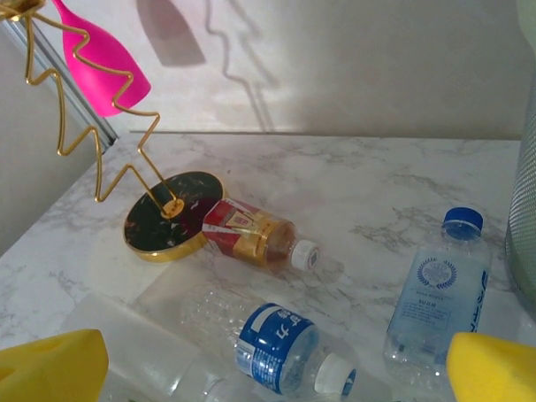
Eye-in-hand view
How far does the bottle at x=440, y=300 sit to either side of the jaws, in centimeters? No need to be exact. 12 cm to the right
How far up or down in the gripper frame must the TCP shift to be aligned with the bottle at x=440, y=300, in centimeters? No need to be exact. 9 cm down
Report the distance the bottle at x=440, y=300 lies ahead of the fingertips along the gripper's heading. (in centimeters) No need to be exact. ~14 cm
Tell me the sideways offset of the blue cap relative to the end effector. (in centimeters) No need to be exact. 17 cm to the right
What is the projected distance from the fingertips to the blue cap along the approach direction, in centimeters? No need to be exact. ~22 cm
